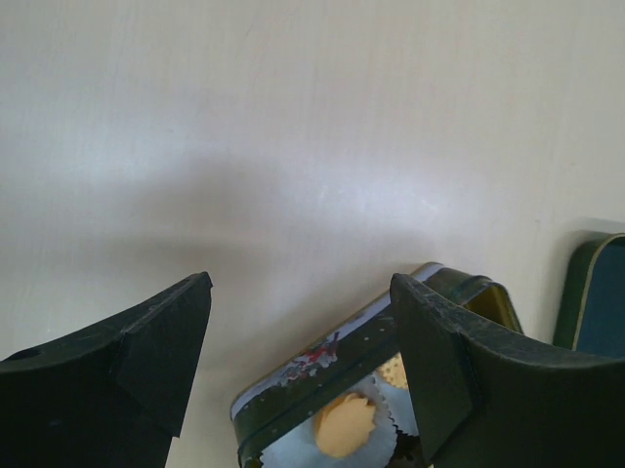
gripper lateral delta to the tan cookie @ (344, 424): 2cm right
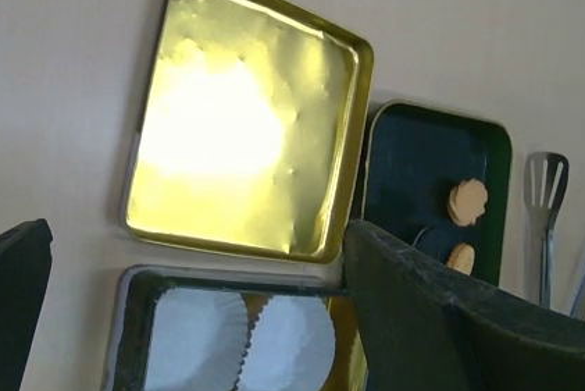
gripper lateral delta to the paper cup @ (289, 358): 6cm right
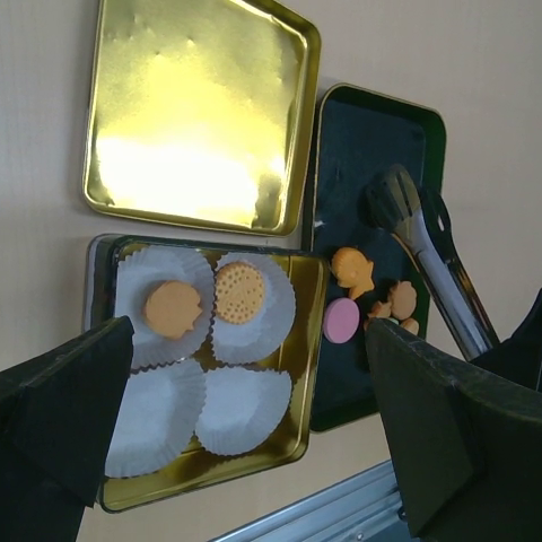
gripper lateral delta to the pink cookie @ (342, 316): 8cm right
